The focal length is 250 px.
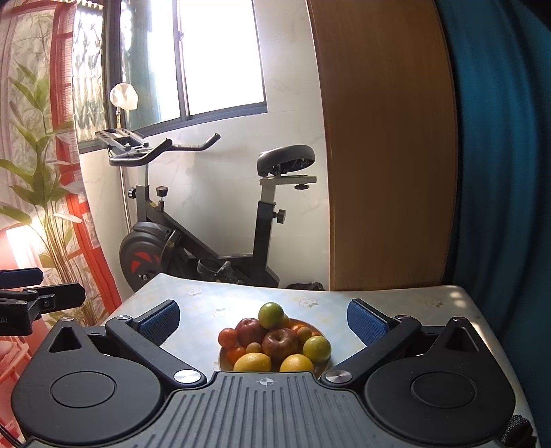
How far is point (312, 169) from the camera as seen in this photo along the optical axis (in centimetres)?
110.7

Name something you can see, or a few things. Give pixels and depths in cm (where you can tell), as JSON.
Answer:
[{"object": "green fruit", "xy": [270, 314], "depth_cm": 43.0}, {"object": "fruit plate", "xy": [318, 331]}, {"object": "tabletop", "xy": [413, 309]}]

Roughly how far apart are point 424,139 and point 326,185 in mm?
692

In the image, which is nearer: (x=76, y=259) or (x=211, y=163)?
(x=76, y=259)

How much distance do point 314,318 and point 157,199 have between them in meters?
0.959

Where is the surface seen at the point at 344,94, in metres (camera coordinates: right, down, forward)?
(0.165, -0.302, 0.452)

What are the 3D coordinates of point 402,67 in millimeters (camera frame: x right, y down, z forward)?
(289, -365, 390)

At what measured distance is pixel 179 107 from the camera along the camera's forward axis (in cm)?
125.7

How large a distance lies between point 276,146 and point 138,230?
754 millimetres

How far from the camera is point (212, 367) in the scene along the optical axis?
1.397ft

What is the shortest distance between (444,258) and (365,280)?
0.222 metres

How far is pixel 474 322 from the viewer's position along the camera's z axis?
395 millimetres

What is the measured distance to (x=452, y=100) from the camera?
0.385m

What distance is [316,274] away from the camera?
52.41 inches

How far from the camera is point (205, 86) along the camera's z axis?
3.925ft

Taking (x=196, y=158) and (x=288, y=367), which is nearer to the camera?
(x=288, y=367)

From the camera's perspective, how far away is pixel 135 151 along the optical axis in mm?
904

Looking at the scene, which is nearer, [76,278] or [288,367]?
[288,367]
